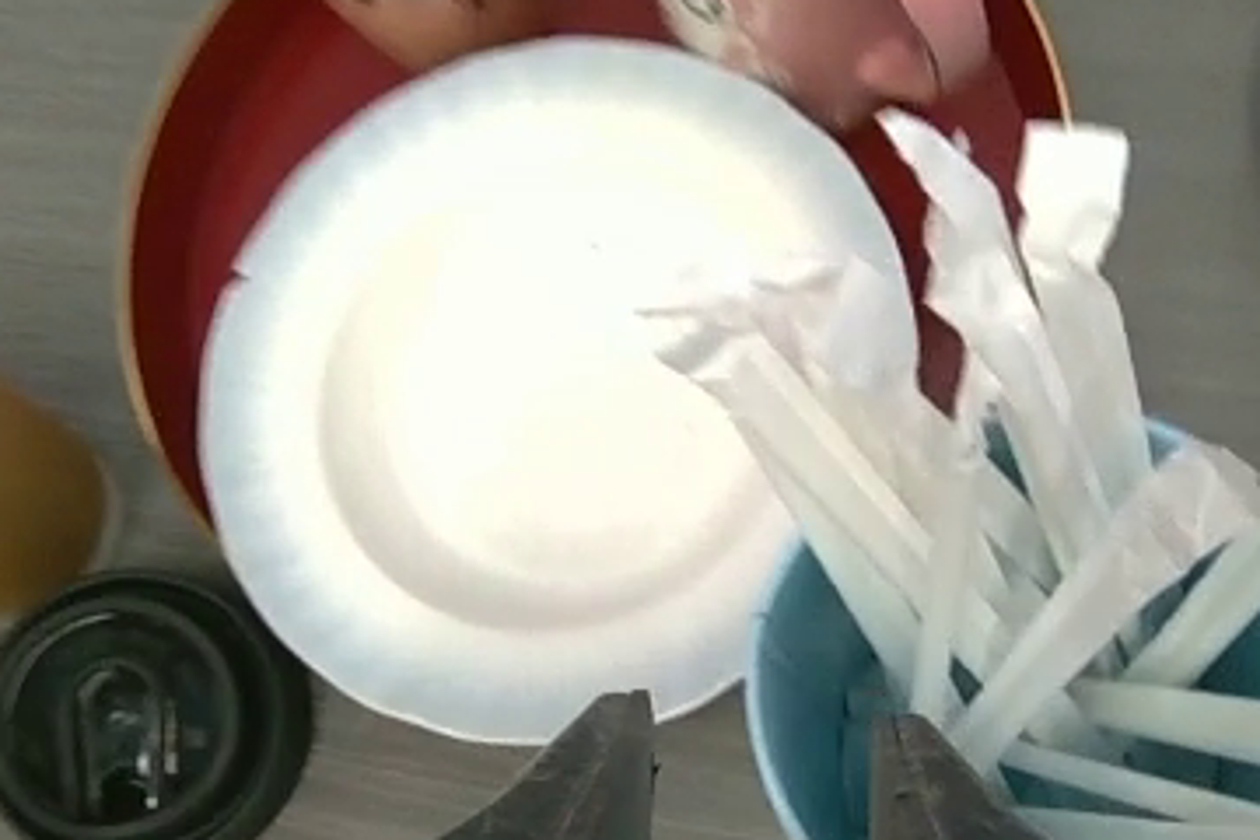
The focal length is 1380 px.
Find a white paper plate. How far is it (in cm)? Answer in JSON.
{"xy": [533, 414], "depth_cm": 41.7}
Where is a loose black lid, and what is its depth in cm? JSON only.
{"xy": [148, 722], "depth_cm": 38.5}
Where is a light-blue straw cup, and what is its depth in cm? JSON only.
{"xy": [845, 694], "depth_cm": 27.9}
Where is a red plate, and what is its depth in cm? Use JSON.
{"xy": [218, 134], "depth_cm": 46.6}
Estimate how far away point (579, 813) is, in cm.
10.9
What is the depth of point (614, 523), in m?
0.41
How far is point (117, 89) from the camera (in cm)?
48.5
